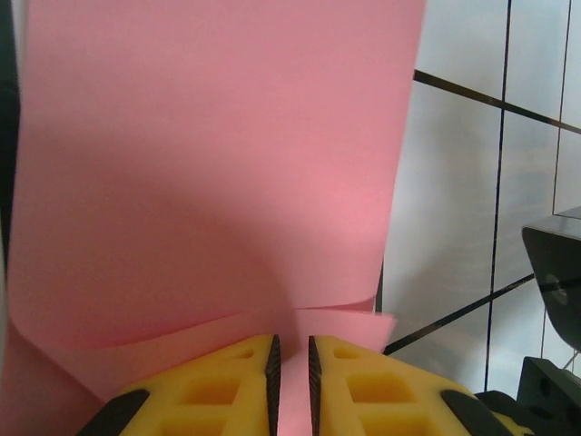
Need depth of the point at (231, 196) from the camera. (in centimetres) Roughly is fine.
8
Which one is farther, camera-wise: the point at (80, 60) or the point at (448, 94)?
point at (448, 94)
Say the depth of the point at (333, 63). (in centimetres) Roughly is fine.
10
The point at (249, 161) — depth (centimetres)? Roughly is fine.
9
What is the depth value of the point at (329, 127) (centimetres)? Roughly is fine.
10
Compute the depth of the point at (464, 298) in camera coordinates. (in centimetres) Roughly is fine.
17
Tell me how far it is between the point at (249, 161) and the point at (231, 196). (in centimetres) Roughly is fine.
1
